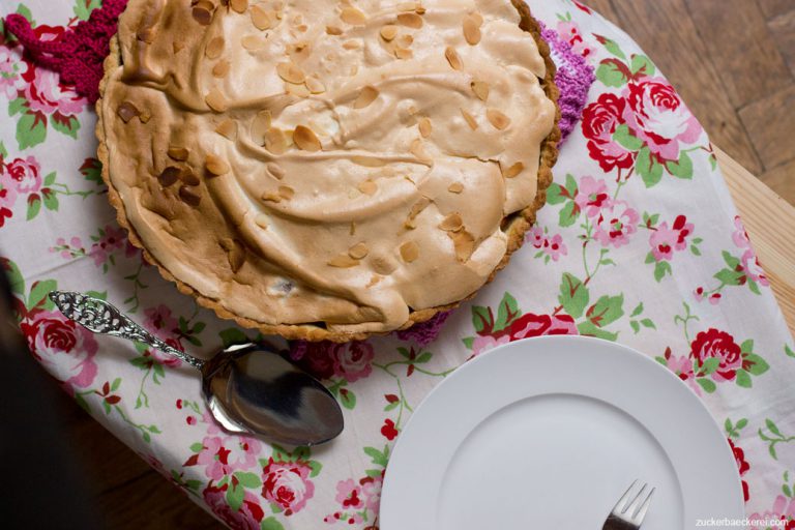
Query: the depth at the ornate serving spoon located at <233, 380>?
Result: 0.758 m
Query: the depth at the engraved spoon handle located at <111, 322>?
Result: 0.747 m
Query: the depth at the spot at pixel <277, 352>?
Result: 0.770 m
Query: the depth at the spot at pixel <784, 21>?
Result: 0.959 m
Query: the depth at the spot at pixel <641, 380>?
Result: 0.751 m
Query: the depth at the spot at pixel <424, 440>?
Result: 0.751 m
